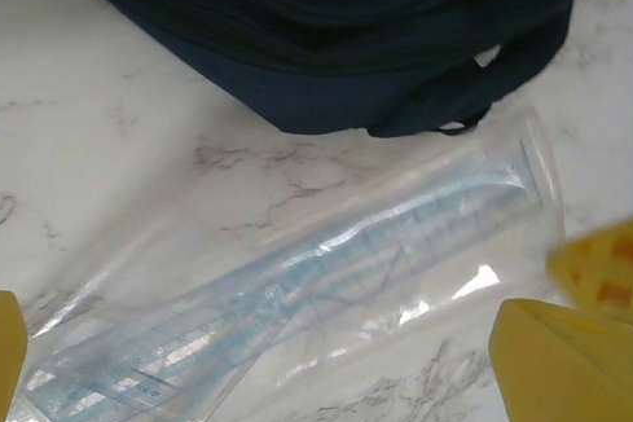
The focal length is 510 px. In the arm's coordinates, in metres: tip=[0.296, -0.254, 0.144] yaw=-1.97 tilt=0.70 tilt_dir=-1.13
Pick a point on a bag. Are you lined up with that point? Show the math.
Bag: at (313, 39)
Where the gripper would land if lowered vertically: (105, 234)
Offset right in the picture ≈ 0.071 m
Offset up in the picture ≈ 0.080 m
Picture right, in the arm's axes = (cos(yaw), sin(yaw)) = (cos(-1.97), sin(-1.97)) = (-0.389, -0.921)
Picture up, in the arm's axes = (-sin(yaw), cos(yaw)) = (0.921, -0.389)
Move = offset right × picture right + offset up × picture up = 0.071 × (-0.389, -0.921) + 0.080 × (0.921, -0.389) = (0.046, -0.097) m
New position = tip + move = (0.296, -0.254) + (0.046, -0.097) = (0.342, -0.351) m
Distance to move = √(0.046² + (-0.097)²) = 0.107 m
Lined up (within 0.02 m)? 0.107 ≥ 0.02, so no
